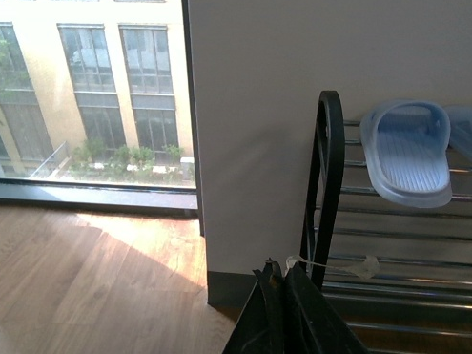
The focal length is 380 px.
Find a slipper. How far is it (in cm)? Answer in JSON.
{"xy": [404, 133], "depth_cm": 49.1}
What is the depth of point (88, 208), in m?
1.19
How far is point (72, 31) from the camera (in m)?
0.97
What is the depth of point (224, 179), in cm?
67.0
